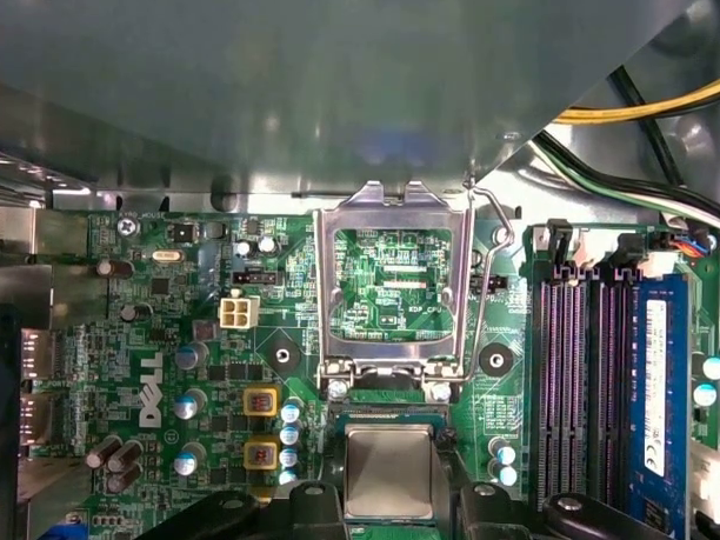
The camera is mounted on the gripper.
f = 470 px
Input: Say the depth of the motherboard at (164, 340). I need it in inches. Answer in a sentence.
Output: Seen from the camera, the motherboard at (164, 340) lies at a depth of 6.4 in.
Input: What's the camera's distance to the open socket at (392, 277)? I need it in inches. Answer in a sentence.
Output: The camera sees the open socket at (392, 277) at a depth of 6.5 in.
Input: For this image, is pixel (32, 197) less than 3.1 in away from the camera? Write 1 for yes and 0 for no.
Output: 0
